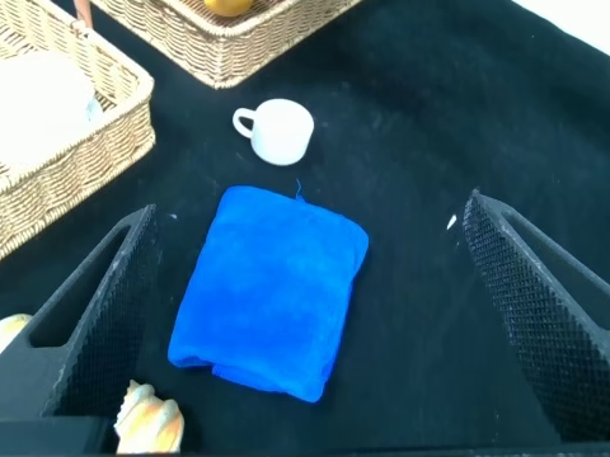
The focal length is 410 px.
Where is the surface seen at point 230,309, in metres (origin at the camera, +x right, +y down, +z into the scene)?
(-0.051, 0.055, 0.277)

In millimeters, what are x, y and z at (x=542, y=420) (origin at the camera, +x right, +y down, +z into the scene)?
(181, 148, 325)

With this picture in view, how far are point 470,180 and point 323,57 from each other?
22.9 cm

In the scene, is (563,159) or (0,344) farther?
(563,159)

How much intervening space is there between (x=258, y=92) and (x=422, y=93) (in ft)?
0.679

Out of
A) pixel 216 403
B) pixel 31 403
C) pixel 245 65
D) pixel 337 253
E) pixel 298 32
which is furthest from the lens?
pixel 298 32

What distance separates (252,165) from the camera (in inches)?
15.39

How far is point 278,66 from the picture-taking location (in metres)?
0.478

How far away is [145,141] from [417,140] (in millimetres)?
289

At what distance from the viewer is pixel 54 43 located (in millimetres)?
370

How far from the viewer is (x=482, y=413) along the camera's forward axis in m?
0.316

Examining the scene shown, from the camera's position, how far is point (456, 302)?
14.32 inches

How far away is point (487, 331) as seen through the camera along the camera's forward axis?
35.5cm

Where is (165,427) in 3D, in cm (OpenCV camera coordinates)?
(-8.1, 11.6, 23.3)

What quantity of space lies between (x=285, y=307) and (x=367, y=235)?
0.127m

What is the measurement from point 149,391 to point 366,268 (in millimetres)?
198

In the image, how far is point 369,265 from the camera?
14.23 inches

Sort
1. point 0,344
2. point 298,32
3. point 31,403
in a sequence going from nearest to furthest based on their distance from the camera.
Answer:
point 31,403 → point 0,344 → point 298,32

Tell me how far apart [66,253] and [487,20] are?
66.6cm

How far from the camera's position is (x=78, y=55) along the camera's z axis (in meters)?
0.359

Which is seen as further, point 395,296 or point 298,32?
point 298,32

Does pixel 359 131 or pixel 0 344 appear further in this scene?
pixel 359 131

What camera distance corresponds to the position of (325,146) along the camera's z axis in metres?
0.426
